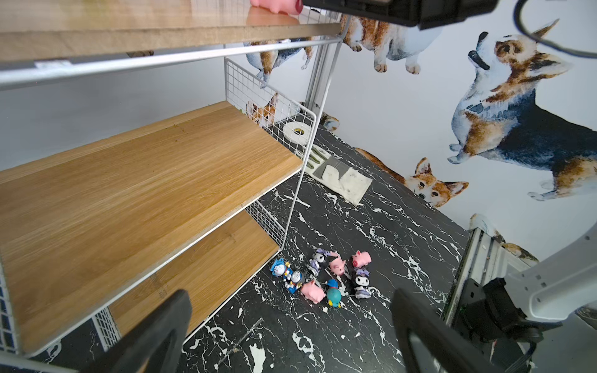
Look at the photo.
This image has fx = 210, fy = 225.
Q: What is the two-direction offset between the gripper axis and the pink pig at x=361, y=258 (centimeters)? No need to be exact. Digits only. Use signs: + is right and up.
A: 16, -27
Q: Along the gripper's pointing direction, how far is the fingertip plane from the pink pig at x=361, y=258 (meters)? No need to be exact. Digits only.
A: 0.29
